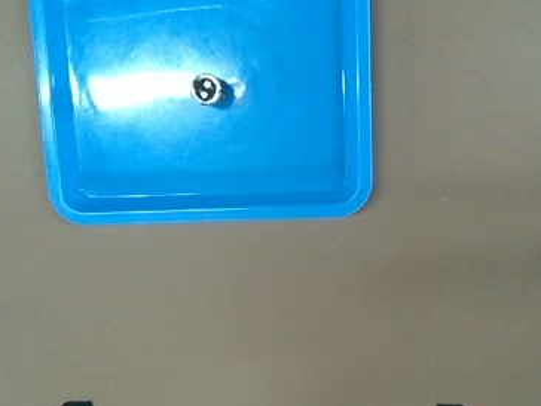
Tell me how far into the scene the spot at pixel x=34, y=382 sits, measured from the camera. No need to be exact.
67 cm.

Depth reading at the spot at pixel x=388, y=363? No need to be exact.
64 cm.

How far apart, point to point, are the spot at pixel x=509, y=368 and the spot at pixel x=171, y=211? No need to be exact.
41 cm.

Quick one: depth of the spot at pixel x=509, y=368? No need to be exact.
63 cm.

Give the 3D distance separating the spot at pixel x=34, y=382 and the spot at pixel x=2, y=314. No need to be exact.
9 cm.

